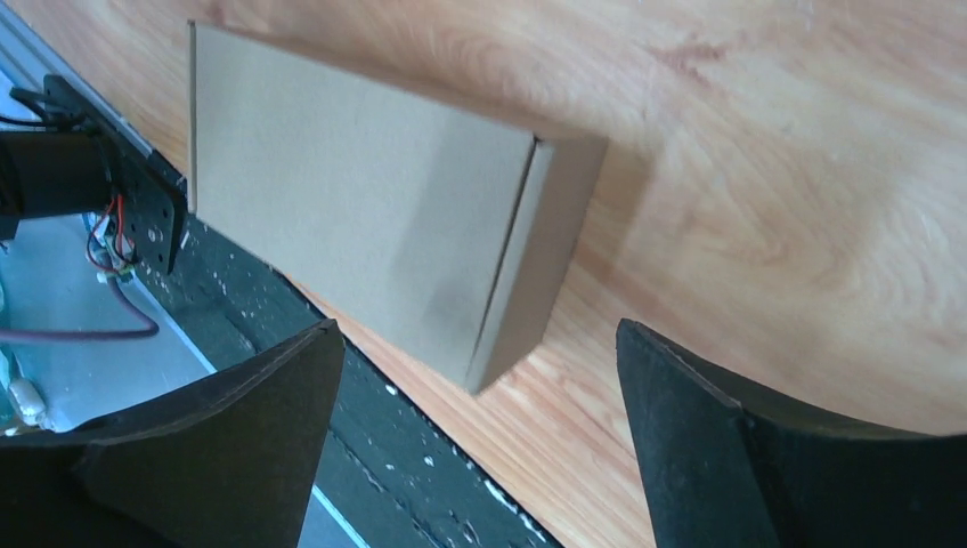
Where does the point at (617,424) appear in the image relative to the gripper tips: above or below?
below
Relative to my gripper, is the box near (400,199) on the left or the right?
left
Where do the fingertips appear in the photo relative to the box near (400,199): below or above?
below
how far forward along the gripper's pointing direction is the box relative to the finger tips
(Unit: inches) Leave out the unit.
1.7
